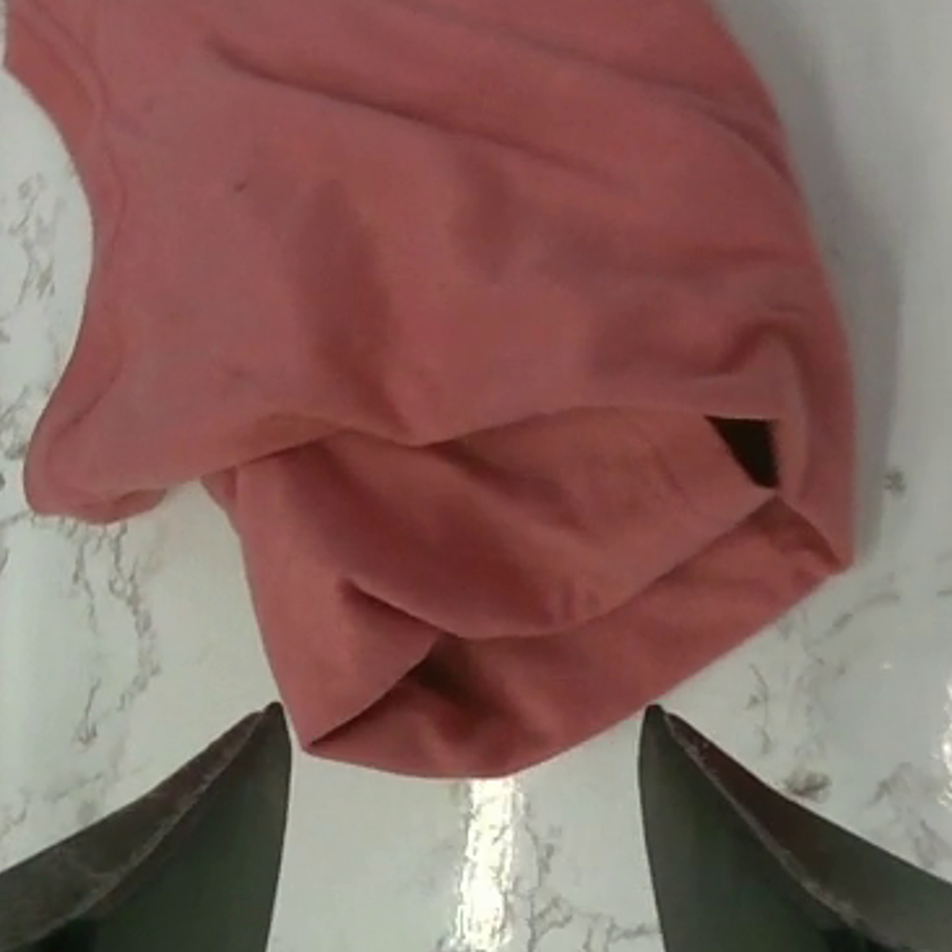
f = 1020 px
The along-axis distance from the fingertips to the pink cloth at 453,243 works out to 5.6 inches.
